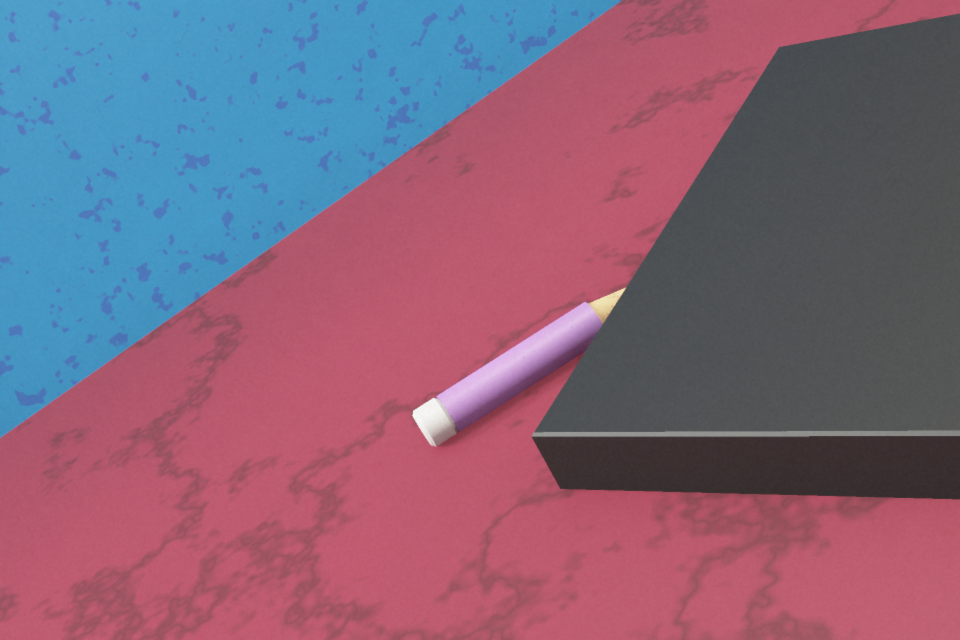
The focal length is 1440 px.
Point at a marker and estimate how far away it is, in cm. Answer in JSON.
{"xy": [513, 371], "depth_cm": 41.6}
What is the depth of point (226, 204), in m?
0.733
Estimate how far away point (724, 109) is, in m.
0.514
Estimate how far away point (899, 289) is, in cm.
34.7
